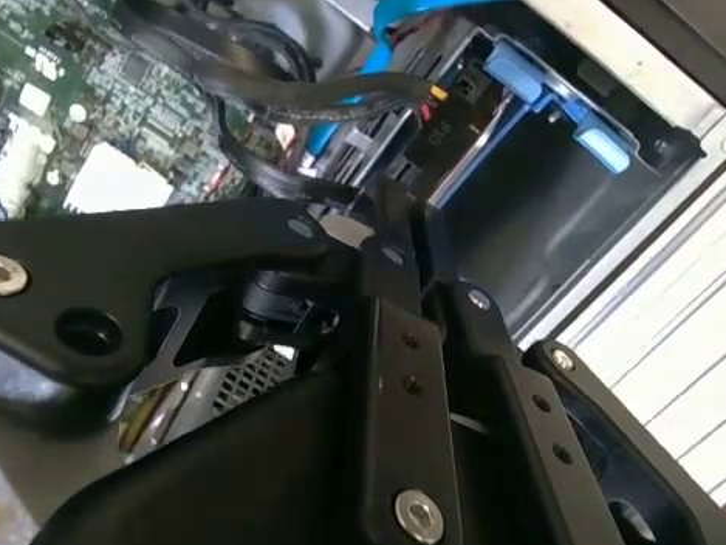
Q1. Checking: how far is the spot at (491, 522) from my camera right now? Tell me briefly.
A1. That's 7.8 centimetres.

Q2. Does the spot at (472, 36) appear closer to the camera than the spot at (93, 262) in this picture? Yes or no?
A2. No

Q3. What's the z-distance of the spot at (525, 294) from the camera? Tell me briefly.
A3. 20.6 centimetres from the camera.

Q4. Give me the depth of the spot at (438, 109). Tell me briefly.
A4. Looks like 16.9 centimetres.

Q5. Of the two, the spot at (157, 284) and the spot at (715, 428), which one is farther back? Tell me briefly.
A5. The spot at (715, 428) is further.

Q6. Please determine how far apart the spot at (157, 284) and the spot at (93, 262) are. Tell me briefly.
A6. Close to 0.8 centimetres.

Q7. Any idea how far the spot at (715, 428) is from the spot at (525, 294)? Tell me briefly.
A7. That's roughly 27.1 centimetres.

